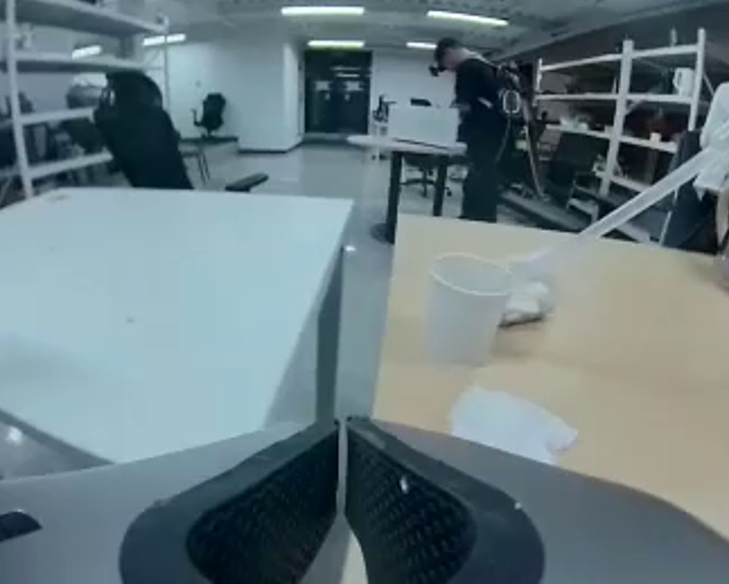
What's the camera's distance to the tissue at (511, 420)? I'd say 20.2 centimeters.
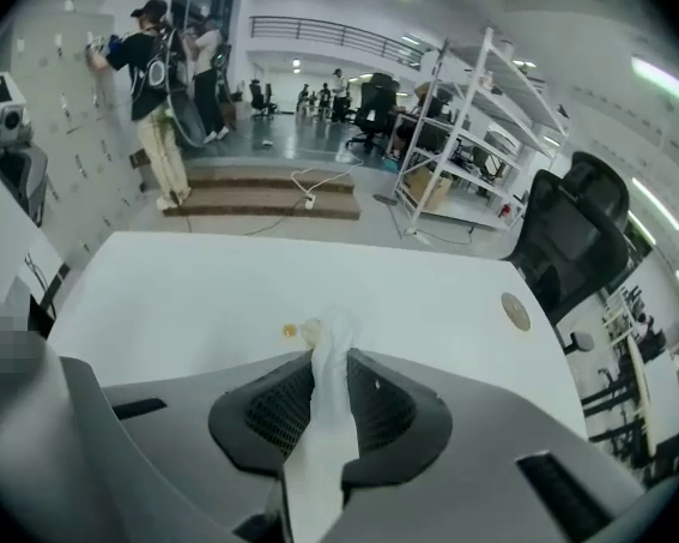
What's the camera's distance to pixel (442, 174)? I'd say 153.3 centimeters.
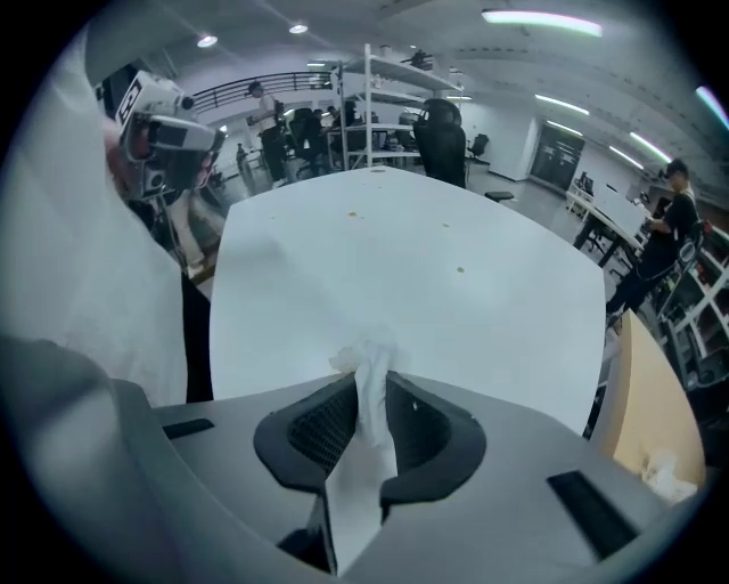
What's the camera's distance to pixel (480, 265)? I'd say 19.3 centimeters.
